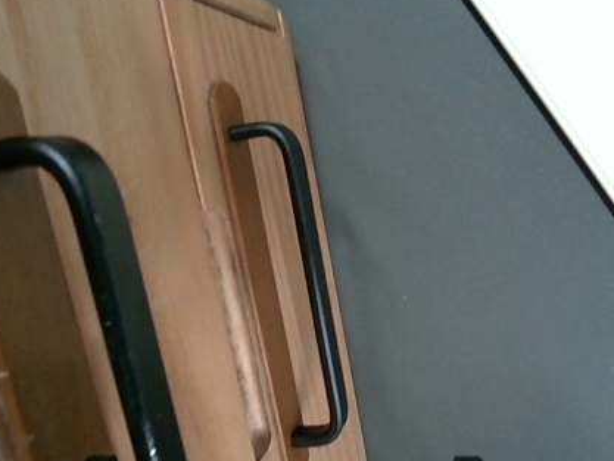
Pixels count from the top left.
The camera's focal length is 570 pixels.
In this image, the depth of the spot at (56, 349) is roughly 152 millimetres.
Comparing the spot at (47, 336) with the spot at (261, 233), the object at greater depth is the spot at (261, 233).
Measured in 3D, the distance from the spot at (47, 336) to the spot at (237, 8) is 226 millimetres.
